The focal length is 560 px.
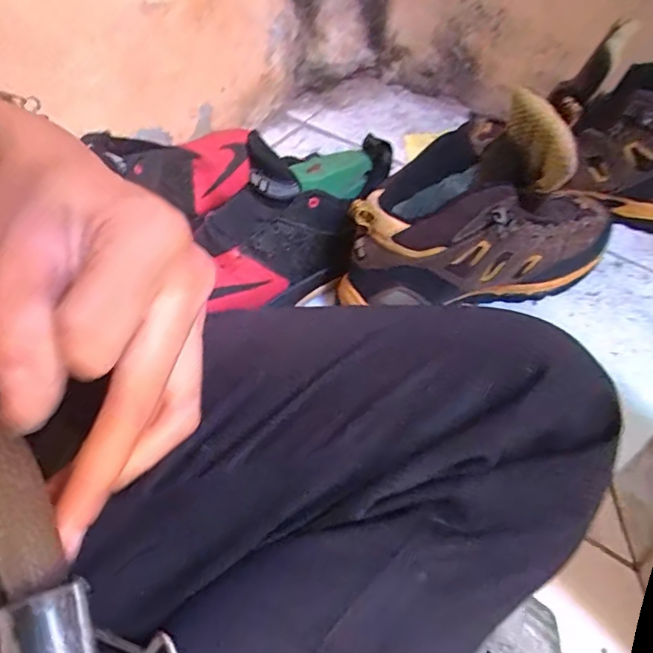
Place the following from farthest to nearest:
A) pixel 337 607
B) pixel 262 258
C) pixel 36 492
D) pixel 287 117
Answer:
pixel 287 117, pixel 262 258, pixel 337 607, pixel 36 492

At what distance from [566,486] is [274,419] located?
0.13 m

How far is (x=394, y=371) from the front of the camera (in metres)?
0.26

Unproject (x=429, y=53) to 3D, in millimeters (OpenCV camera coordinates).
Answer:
(138, -366, 759)

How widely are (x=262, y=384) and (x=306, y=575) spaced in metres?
0.09

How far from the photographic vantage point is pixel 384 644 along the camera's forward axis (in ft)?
0.77

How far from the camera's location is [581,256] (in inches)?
21.64

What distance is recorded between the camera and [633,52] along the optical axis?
55.3 cm

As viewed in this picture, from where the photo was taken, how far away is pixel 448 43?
2.330ft

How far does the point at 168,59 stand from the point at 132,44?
49 mm

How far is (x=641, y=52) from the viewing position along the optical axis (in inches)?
21.63

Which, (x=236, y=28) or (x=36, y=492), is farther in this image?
(x=236, y=28)

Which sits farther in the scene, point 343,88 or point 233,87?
point 343,88

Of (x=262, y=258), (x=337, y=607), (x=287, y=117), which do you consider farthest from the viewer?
(x=287, y=117)

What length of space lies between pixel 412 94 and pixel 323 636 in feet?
2.37

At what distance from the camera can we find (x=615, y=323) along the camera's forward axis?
54.4 cm

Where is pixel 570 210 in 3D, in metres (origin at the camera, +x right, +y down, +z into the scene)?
(0.234, -0.111, 0.543)

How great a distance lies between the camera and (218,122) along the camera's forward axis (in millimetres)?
711

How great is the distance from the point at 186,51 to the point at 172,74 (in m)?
0.03

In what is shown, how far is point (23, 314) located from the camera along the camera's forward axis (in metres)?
0.16

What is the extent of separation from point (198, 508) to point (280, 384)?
0.218 feet

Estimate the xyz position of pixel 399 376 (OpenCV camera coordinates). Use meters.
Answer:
(0.033, 0.023, 0.258)

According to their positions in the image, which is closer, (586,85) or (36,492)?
(36,492)
